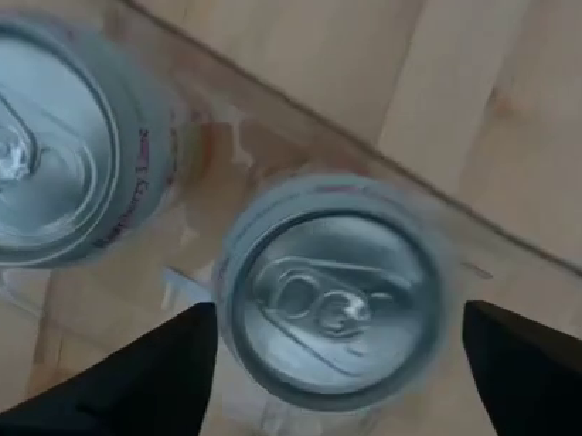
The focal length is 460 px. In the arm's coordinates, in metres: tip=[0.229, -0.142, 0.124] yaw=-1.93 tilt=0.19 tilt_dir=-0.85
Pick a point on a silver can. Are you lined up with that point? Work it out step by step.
Silver can: pixel (332, 293)
Spot straight below the gripper: (331, 315)
Gap right in the picture ~ 0.000 m
Gap up in the picture ~ 0.005 m
Picture right, in the arm's axes = (cos(yaw), sin(yaw)) = (cos(-1.93), sin(-1.93)) = (-0.352, -0.936)
Picture up, in the arm's axes = (-sin(yaw), cos(yaw)) = (0.936, -0.352)
Move = gap right * picture right + gap up * picture up = 0.000 * (-0.352, -0.936) + 0.005 * (0.936, -0.352) = (0.005, -0.002) m
Goal = tip + move = (0.229, -0.142) + (0.005, -0.002) = (0.234, -0.144) m
Length of the move = sqrt(0.005**2 + (-0.002)**2) = 0.005 m
Lined up (within 0.02 m)? 0.005 < 0.02, so yes
